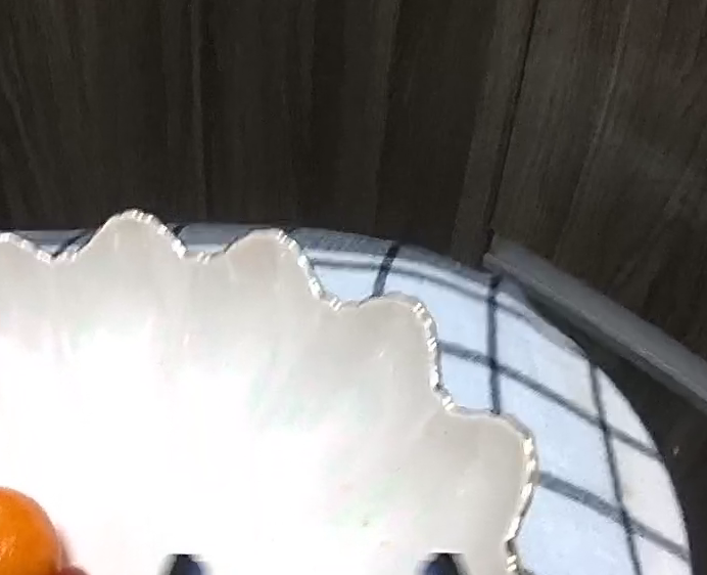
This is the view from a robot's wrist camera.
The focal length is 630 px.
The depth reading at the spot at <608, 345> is 45.7cm.
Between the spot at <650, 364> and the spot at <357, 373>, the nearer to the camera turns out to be the spot at <357, 373>.
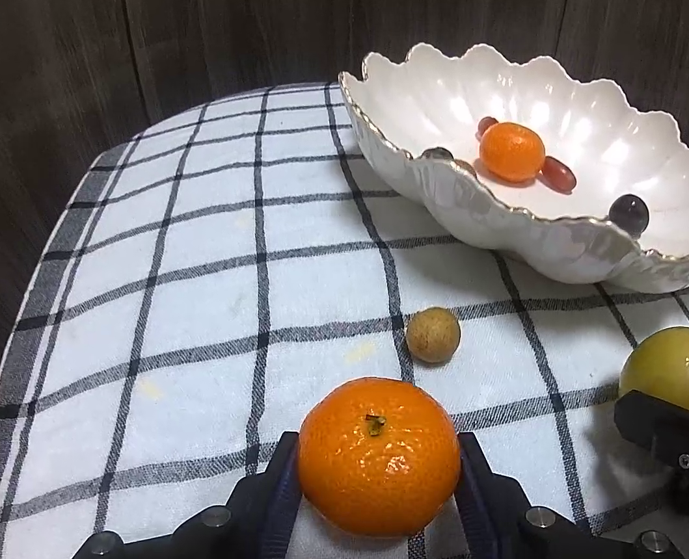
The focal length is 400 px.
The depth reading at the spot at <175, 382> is 15.5cm.
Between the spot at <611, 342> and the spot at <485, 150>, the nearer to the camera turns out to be the spot at <611, 342>.
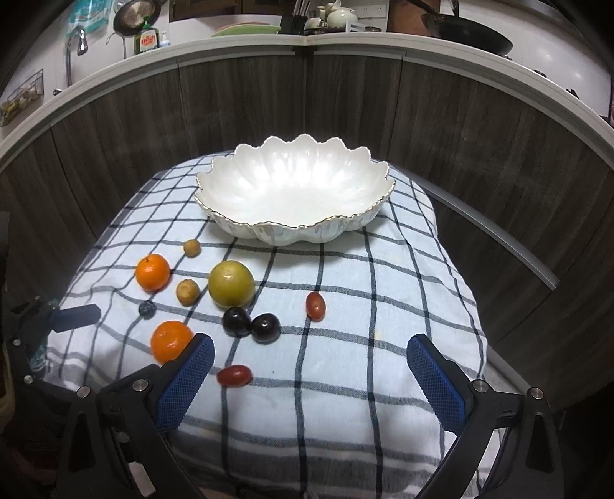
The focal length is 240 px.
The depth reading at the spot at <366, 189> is 35.2cm.
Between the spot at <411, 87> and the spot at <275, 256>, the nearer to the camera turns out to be the spot at <275, 256>.
